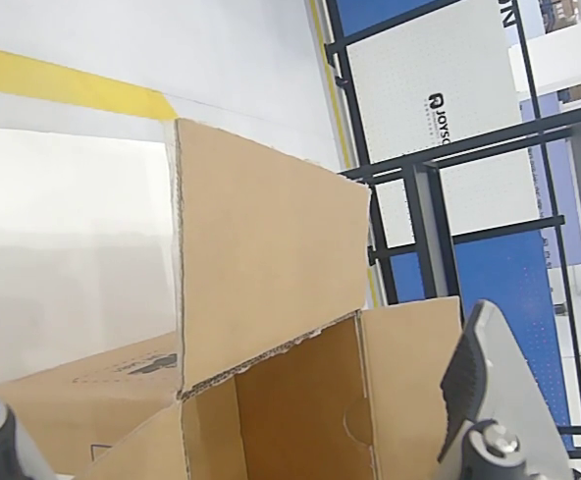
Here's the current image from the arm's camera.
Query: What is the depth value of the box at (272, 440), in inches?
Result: 19.8
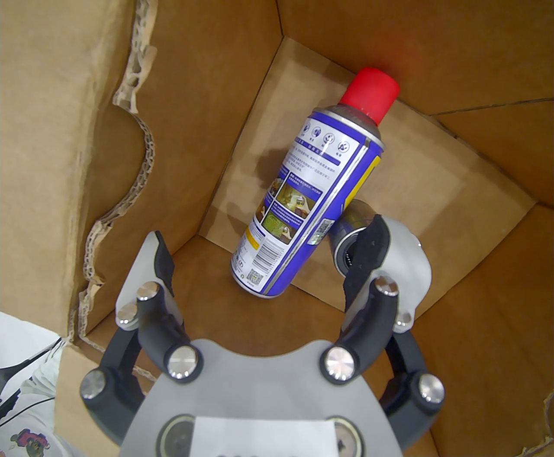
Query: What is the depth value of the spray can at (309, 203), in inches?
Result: 5.8
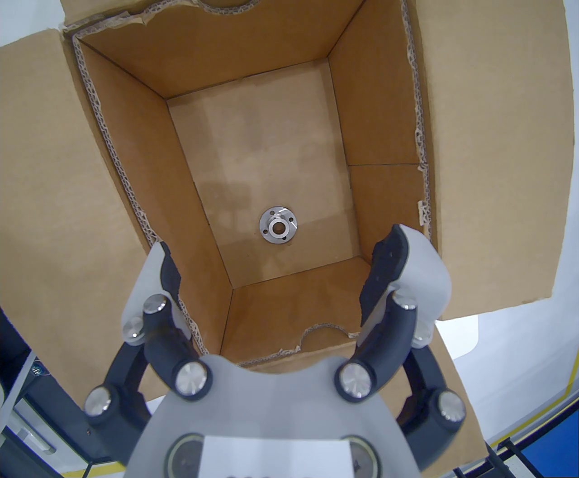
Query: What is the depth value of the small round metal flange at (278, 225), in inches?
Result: 12.6
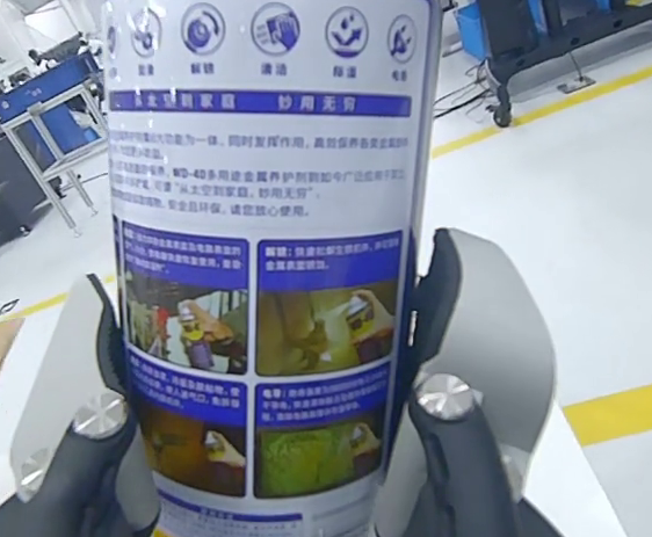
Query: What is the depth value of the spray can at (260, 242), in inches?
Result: 3.4
